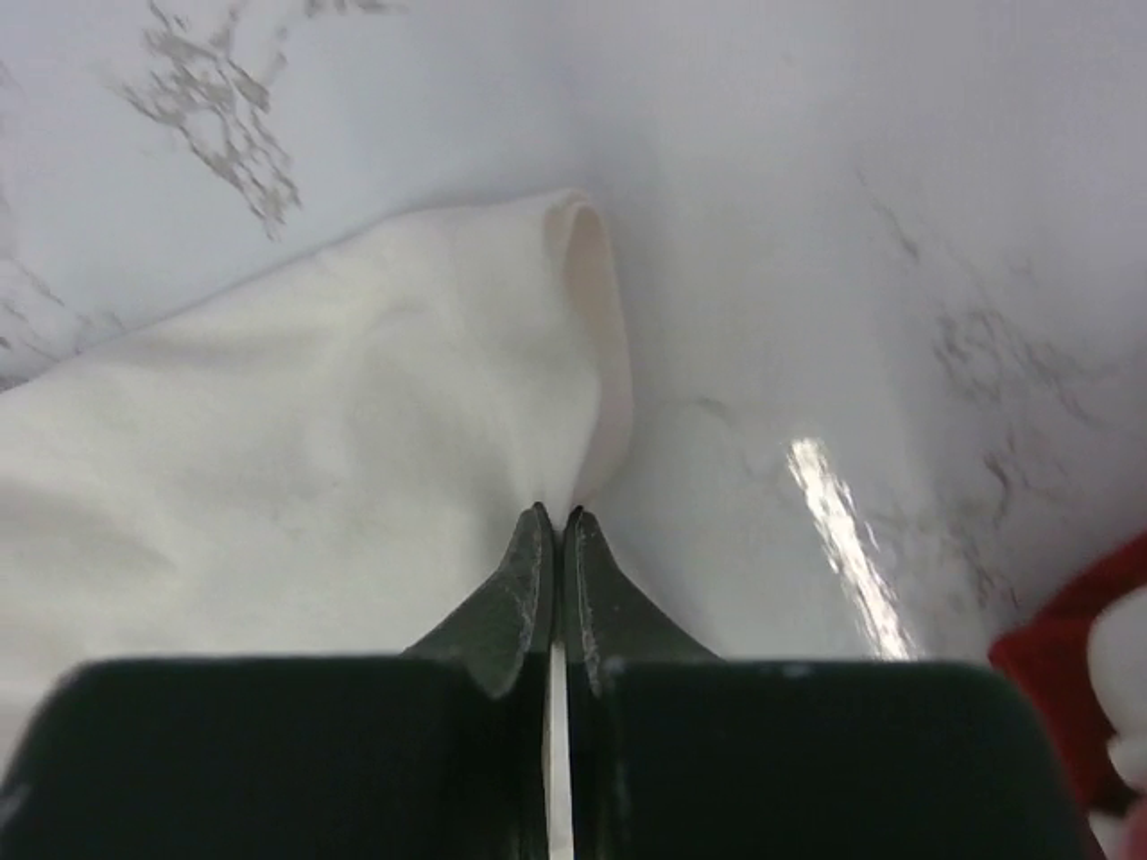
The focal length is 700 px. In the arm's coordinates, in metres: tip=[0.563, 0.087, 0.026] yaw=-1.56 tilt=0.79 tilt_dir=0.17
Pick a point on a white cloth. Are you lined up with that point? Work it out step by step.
White cloth: pixel (293, 466)
Spot straight below the gripper: (567, 521)
Gap right in the picture ≈ -0.062 m
Gap up in the picture ≈ 0.013 m
Picture right, in the arm's axes = (cos(yaw), sin(yaw)) = (cos(-1.56), sin(-1.56)) = (0.011, -1.000)
Picture up, in the arm's axes = (-sin(yaw), cos(yaw)) = (1.000, 0.011)
Move = gap right × picture right + gap up × picture up = -0.062 × (0.011, -1.000) + 0.013 × (1.000, 0.011) = (0.012, 0.062) m
New position = tip + move = (0.563, 0.087) + (0.012, 0.062) = (0.575, 0.149) m
Length of the move = √(0.012² + 0.062²) = 0.063 m
Lined up (within 0.02 m)? 0.063 ≥ 0.02, so no
